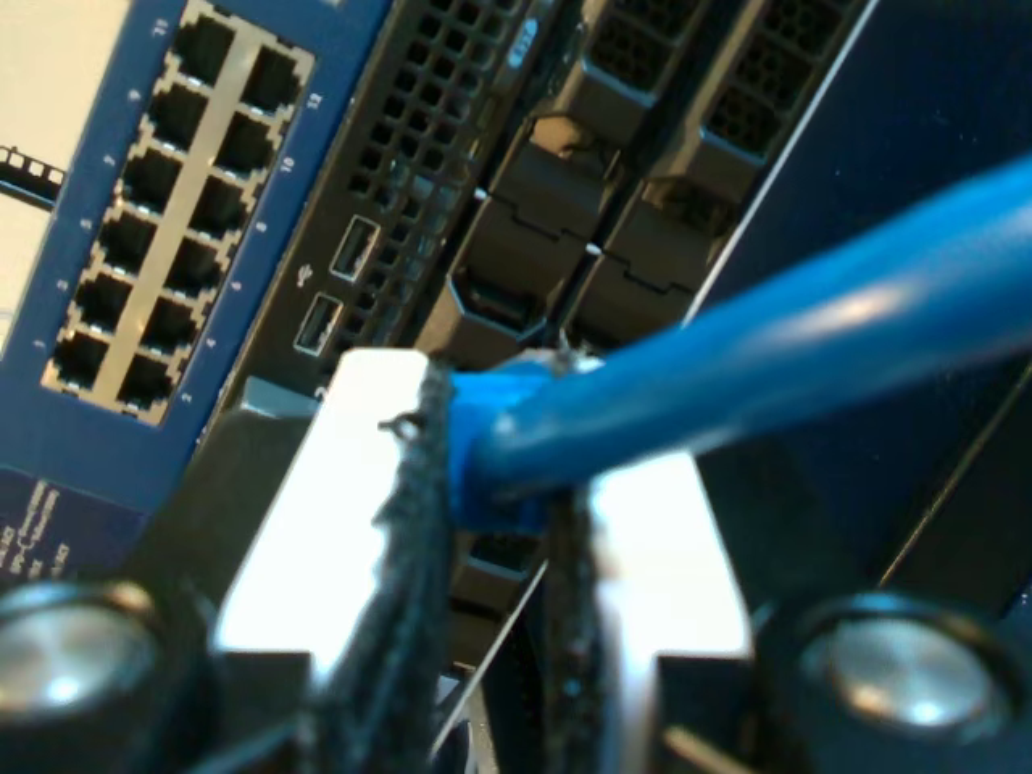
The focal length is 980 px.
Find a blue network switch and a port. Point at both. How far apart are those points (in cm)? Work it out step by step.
Blue network switch: at (116, 362), depth ~ 22.4 cm
Port: at (324, 310), depth ~ 22.2 cm
Difference across the image ~ 4.9 cm
Depth difference = 22.4 - 22.2 = 0.2 cm
Total distance = sqrt(difference across the image**2 + depth difference**2) = sqrt(4.9**2 + 0.2**2) = 4.9 cm
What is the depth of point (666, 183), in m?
0.215
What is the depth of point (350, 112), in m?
0.207
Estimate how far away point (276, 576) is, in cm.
7.2
